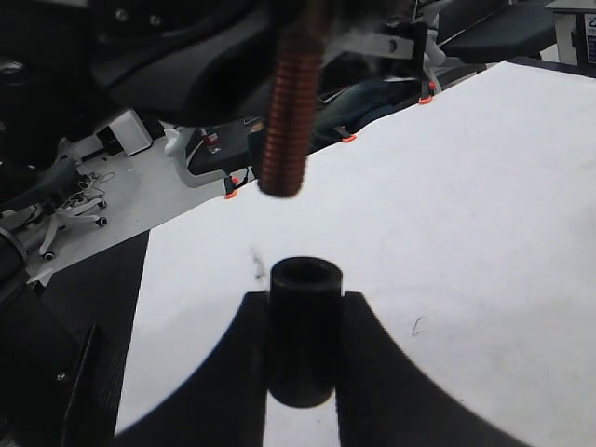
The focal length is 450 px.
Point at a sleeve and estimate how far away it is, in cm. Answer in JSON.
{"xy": [305, 341], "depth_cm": 10.3}
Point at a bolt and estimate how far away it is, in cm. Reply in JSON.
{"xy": [284, 112], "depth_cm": 7.6}
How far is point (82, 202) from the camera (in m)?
3.398
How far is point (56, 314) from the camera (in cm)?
57.0
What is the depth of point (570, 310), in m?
0.300
